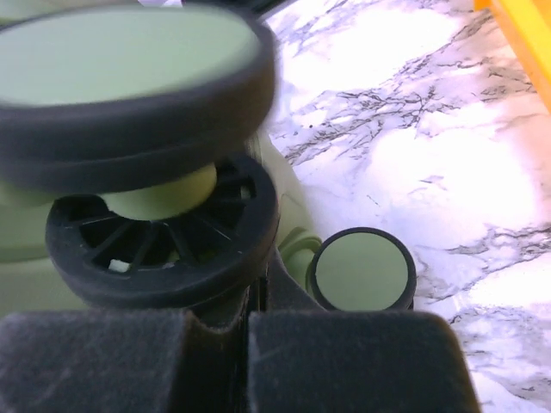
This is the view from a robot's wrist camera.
the spot at <319, 263> depth (from camera) ... 176 mm
depth order the spot at <391, 215> vs the spot at <308, 200> - farther ... the spot at <308, 200>
the spot at <377, 194> z-depth ... 241 mm
depth separation the spot at <382, 280> to the spot at <442, 261> ... 38 mm
line length the spot at <428, 172> to the spot at <442, 261> ... 62 mm
distance between the spot at <308, 200> and the spot at <382, 280> ... 113 mm
the spot at <428, 172> z distance from camera ... 228 mm
